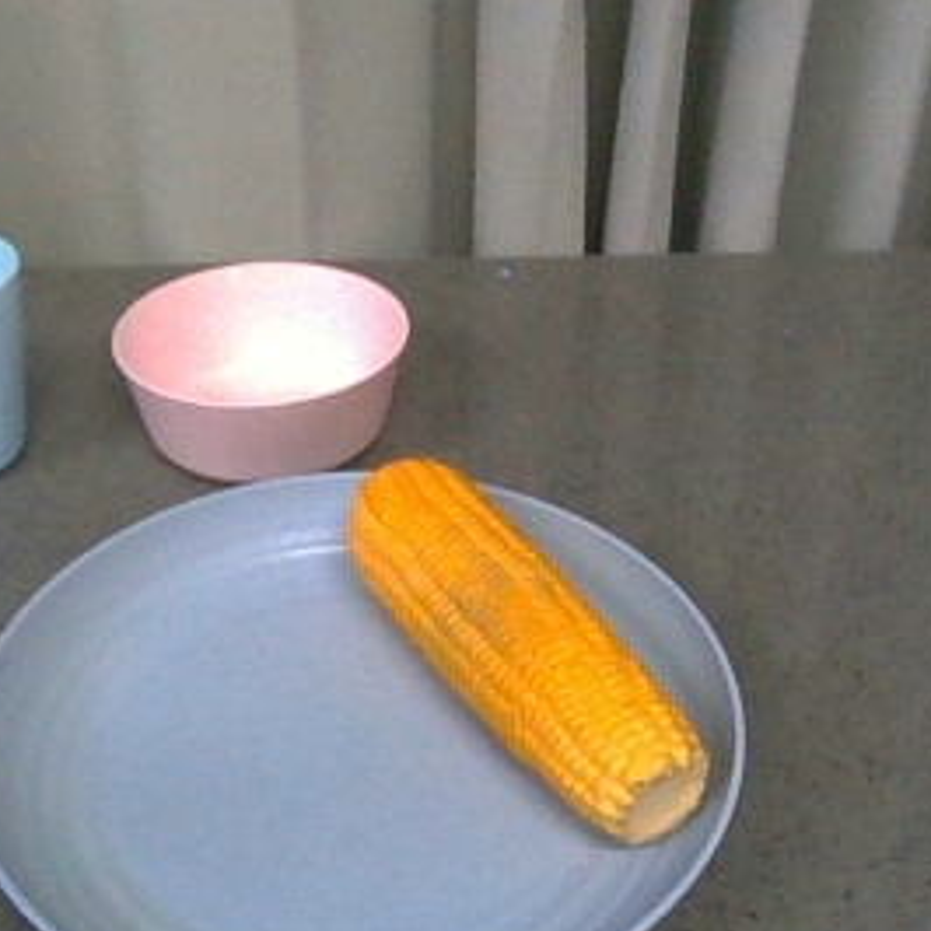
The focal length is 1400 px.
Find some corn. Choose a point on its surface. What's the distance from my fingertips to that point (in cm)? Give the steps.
Where the fingertips would meet: pixel (502, 798), depth ≈ 10.0 cm
Corn: pixel (488, 607), depth ≈ 42.0 cm
Forward = object depth - fingertip depth = 42.0 - 10.0 = 32.0 cm
Right of the fingertips ≈ 2.1 cm
Down from the fingertips ≈ 1.4 cm
Straight-line distance = √(forward² + right² + down²) = √(32.0² + 2.1² + 1.4²) = 32.1 cm
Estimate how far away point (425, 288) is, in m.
0.718
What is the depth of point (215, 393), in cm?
61.4
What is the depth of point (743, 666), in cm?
46.8
